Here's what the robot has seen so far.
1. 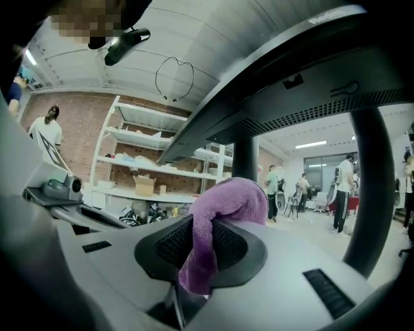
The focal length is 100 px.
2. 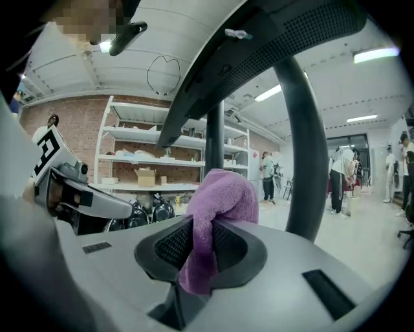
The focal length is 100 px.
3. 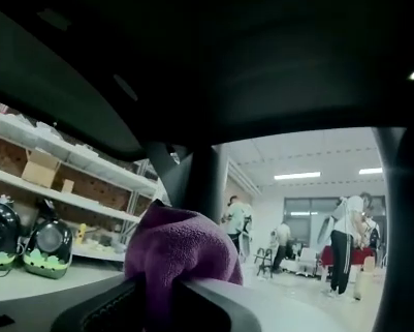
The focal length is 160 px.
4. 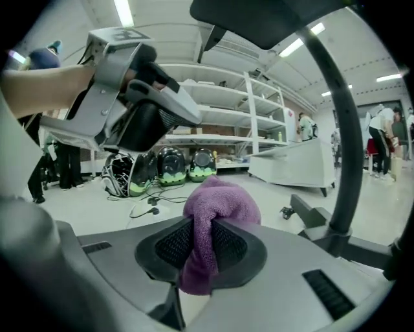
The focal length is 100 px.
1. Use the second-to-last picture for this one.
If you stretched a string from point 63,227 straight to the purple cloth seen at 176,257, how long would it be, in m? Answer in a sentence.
The distance separating point 63,227 and the purple cloth seen at 176,257 is roughly 1.190 m.
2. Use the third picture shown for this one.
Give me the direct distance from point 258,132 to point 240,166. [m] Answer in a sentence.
Taking depth into account, point 258,132 and point 240,166 are 4.834 m apart.
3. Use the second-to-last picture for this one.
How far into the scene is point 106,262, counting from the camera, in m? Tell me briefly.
Measured from the camera, point 106,262 is 1.318 m away.
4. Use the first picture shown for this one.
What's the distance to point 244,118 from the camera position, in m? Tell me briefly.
The scene depth at point 244,118 is 0.084 m.
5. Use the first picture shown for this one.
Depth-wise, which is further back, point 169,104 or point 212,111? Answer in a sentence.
Between point 169,104 and point 212,111, the one lying at greater depth is point 169,104.
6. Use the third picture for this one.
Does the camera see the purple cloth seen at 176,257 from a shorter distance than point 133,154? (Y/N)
Y
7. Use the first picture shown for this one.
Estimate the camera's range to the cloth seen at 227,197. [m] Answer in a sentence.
The range from the camera to the cloth seen at 227,197 is 0.096 m.
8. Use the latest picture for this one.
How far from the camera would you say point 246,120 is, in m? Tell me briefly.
Looking through the camera, point 246,120 is about 1.690 m away.
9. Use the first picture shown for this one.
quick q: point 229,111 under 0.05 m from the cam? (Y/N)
N
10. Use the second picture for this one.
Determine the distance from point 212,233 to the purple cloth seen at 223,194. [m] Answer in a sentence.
The vector from point 212,233 to the purple cloth seen at 223,194 has a length of 0.045 m.
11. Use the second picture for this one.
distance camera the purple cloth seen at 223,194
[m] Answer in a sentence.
The picture puts the purple cloth seen at 223,194 at a depth of 0.099 m.
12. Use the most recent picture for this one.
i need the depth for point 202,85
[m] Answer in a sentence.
From where the picture was taken, point 202,85 is about 1.274 m away.
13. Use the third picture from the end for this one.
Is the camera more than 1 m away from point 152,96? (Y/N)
Y
